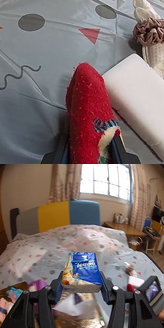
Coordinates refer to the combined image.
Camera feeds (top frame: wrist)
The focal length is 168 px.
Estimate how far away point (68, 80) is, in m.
0.150
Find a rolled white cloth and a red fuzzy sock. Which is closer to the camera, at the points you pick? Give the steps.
Rolled white cloth: at (159, 60), depth ≈ 17.0 cm
Red fuzzy sock: at (89, 130), depth ≈ 10.0 cm
Comparison: 10.0 < 17.0
Closer to the camera: red fuzzy sock
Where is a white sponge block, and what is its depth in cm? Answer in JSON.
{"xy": [148, 106], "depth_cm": 13.8}
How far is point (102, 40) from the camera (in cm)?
18.5
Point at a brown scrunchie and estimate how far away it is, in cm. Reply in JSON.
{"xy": [154, 34], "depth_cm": 16.6}
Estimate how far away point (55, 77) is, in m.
0.148
